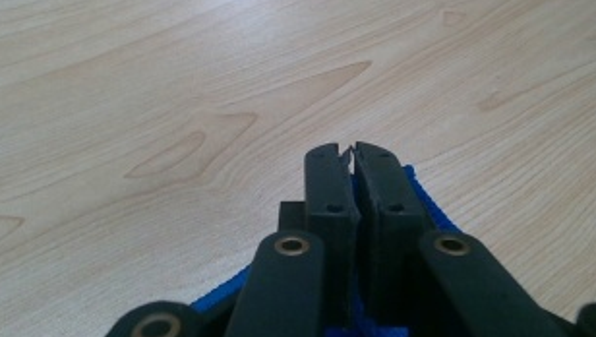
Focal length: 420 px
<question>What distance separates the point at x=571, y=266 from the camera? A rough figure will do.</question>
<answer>~183 millimeters</answer>
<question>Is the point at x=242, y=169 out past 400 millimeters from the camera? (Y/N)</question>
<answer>N</answer>
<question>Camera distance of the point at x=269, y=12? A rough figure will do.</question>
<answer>~227 millimeters</answer>
